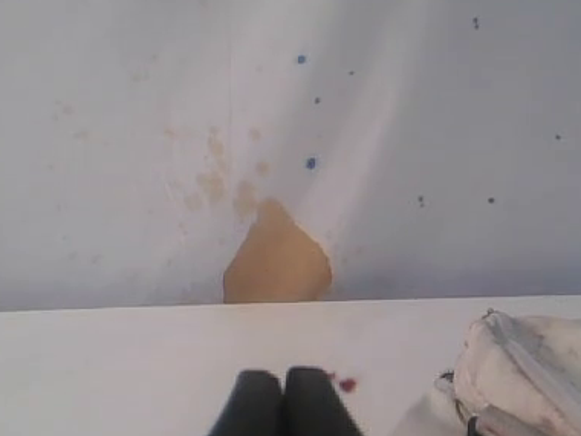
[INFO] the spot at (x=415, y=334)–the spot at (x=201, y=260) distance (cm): 23
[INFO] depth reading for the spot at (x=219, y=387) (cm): 59
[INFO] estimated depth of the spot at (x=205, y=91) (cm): 71
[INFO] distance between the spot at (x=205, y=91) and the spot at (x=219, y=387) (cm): 28
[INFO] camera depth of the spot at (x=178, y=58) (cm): 70
